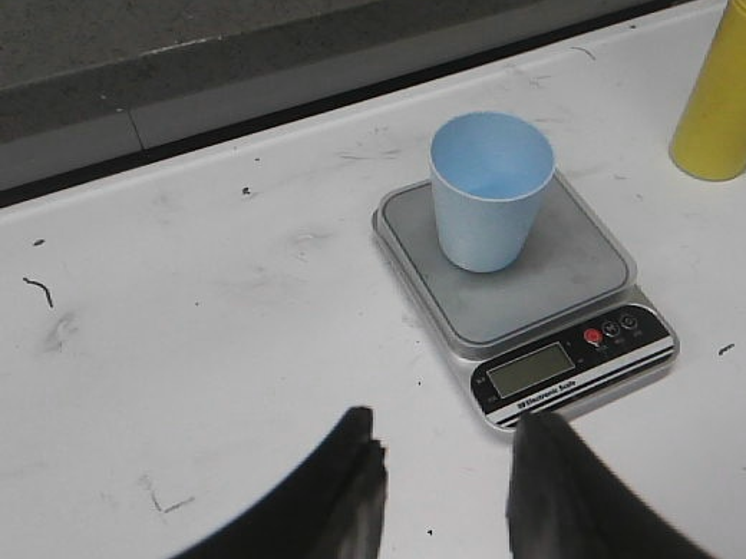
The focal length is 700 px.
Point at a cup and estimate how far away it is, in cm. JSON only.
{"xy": [492, 161], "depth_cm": 45.5}
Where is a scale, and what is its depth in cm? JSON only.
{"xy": [555, 330], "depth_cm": 46.0}
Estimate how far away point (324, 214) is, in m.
0.536
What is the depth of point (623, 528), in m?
0.083
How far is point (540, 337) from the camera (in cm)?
45.6
